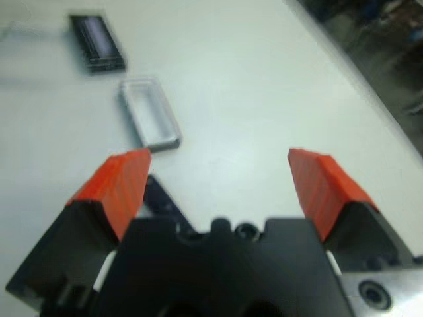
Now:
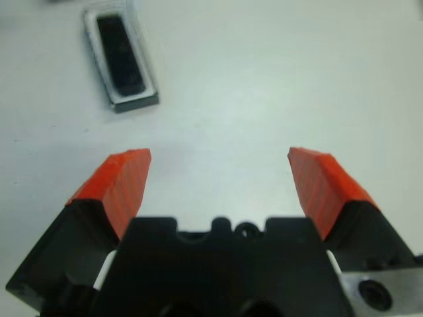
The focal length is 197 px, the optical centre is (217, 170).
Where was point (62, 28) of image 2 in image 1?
[99, 95]
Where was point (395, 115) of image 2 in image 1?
[362, 152]
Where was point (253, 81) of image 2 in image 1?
[248, 131]
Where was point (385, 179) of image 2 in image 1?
hidden
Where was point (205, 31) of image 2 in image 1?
[208, 98]
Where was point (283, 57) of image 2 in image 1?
[267, 115]
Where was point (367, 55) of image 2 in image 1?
[327, 111]
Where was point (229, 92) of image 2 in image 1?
[231, 139]
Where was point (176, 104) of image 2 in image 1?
[190, 149]
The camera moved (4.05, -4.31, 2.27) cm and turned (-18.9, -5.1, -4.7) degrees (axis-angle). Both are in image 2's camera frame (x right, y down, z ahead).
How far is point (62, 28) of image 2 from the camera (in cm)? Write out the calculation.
In image 1: (99, 95)
Lens distortion: too large to triangulate
Estimated depth ≈ 20.3 cm
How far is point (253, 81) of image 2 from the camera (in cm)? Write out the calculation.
In image 1: (248, 131)
Lens distortion: small
Without the rotation = (248, 131) rotated by (18.9, 5.1, 4.7) degrees = (278, 58)
Parallax in x = 278 - 253 = 25 px
Pixels from centre = 278 - 217 = 61 px
Depth = (focal length * move right - pixels from centre * move ahead) / parallax = (197 * 4.05 - 61 * 2.27) / 25 = (797.85 - 138.47) / 25 = 659.38 / 25 = 26.4 cm
